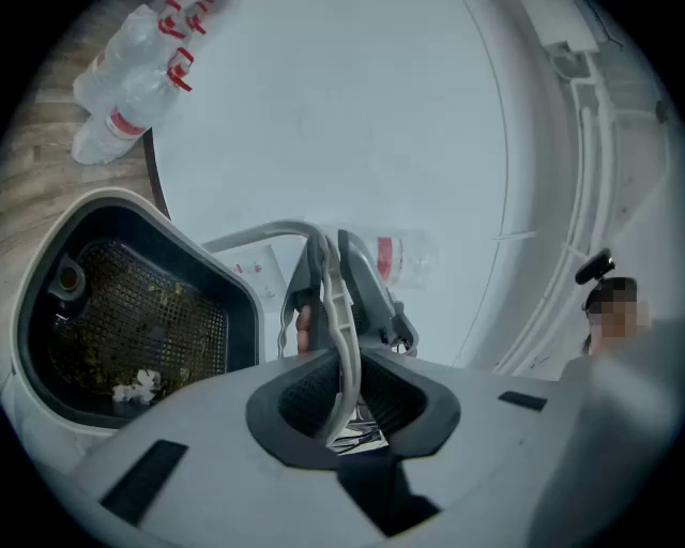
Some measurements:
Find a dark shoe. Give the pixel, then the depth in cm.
I don't see a dark shoe.

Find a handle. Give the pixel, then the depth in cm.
<351, 359>, 9.9 centimeters

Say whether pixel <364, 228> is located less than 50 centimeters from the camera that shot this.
no

